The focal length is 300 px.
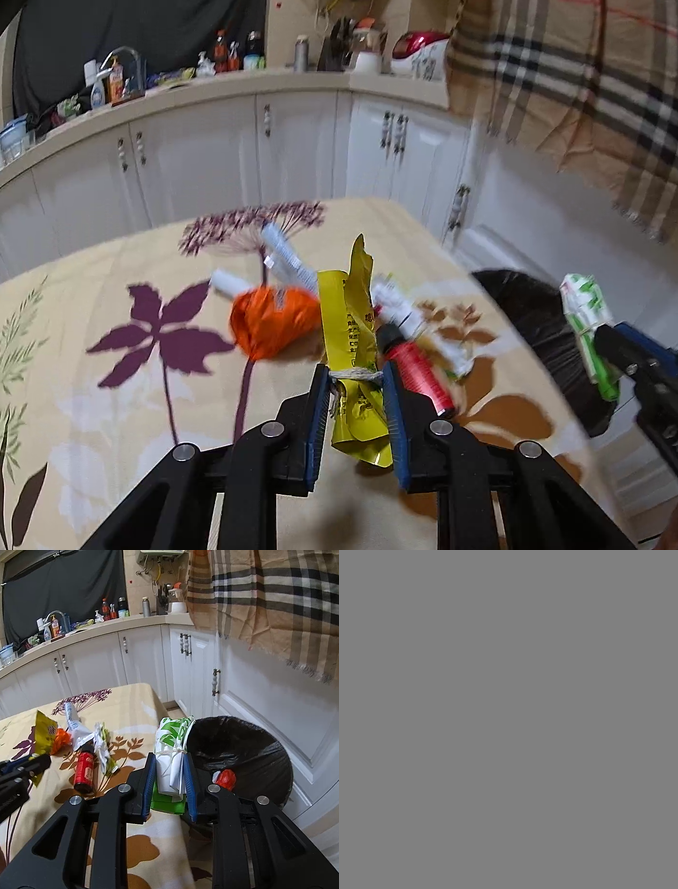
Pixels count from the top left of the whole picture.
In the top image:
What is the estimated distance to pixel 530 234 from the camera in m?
0.484

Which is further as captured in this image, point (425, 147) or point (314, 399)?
point (425, 147)

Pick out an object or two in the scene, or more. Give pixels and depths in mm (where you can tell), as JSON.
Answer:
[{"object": "yellow wrapper", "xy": [355, 323], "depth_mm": 116}, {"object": "table", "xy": [87, 409]}]

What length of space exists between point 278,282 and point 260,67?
147.4 centimetres

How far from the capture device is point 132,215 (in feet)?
2.834

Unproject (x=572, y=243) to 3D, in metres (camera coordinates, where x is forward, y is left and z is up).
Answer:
(0.401, -0.409, 0.066)

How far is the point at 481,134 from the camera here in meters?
0.526

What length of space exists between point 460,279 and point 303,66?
4.670 feet

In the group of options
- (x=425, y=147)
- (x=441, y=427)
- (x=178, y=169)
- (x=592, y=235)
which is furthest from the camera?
(x=178, y=169)

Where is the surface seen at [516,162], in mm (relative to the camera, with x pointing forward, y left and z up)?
(472, -339, 228)

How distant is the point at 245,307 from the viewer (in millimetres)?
171

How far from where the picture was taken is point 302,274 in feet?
0.680

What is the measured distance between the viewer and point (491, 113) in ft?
1.433

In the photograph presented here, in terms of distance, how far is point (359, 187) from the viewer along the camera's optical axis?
1086 mm

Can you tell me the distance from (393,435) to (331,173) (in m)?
1.155

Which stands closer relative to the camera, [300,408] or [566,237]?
[300,408]

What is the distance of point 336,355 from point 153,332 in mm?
167

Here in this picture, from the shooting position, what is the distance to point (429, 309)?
221 millimetres
